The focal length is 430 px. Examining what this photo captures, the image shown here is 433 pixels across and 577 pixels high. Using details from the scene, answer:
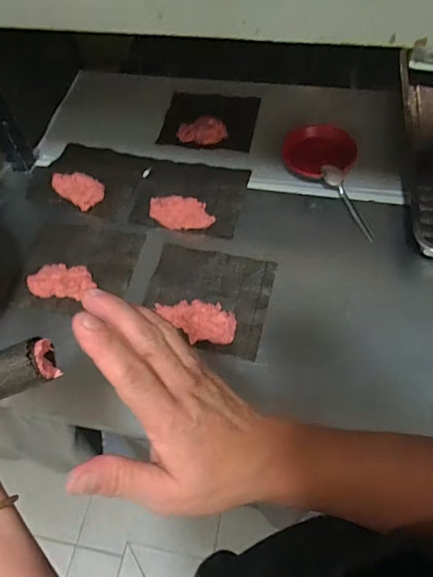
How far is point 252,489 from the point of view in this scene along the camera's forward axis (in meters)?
0.292

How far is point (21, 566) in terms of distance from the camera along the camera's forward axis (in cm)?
28.0

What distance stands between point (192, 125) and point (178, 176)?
13.8 centimetres

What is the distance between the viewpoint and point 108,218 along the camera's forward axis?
802 millimetres

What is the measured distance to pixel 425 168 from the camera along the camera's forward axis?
81.0 cm

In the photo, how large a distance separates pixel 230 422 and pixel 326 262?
1.738 ft

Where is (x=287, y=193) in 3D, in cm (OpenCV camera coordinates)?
(13.2, -17.6, 80.5)

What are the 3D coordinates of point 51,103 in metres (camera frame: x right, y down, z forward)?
(-0.364, -0.408, 0.954)

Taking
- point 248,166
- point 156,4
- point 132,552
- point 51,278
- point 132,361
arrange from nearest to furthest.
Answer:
point 132,361 < point 156,4 < point 51,278 < point 248,166 < point 132,552

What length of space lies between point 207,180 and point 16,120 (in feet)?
1.268

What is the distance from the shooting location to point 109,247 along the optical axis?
77.1cm

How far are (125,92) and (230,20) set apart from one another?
45.9cm

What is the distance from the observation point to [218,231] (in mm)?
772

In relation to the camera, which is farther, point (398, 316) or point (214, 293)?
point (214, 293)

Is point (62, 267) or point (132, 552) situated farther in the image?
point (132, 552)

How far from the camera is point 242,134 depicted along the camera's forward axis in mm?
896

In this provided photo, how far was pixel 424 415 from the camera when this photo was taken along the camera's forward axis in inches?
23.72

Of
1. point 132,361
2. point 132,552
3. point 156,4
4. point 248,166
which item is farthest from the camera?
point 132,552

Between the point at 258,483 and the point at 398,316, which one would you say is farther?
the point at 398,316

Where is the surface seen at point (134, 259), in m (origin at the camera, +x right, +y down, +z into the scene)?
(-0.143, -0.050, 0.753)

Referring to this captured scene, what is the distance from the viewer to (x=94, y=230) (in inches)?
31.15

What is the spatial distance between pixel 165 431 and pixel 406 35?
2.012 ft

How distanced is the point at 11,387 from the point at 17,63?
75.2cm
